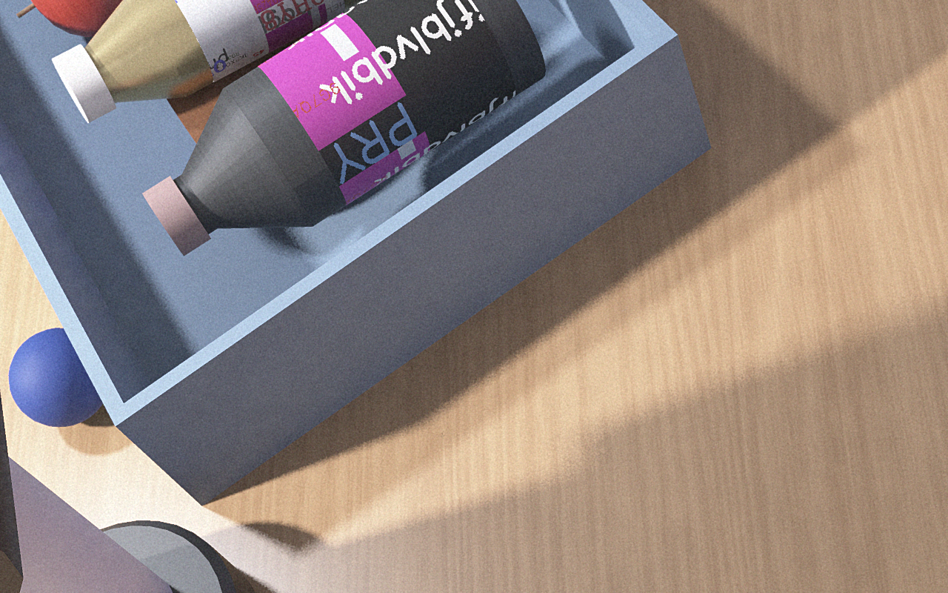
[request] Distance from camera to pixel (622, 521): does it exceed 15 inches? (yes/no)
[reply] Yes
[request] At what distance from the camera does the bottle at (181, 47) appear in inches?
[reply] 25.7
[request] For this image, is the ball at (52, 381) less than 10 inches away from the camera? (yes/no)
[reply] No
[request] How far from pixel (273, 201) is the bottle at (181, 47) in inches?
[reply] 3.2
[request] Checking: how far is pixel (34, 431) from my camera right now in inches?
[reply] 27.7
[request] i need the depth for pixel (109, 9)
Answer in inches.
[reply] 30.8
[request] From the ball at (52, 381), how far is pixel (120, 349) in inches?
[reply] 1.2
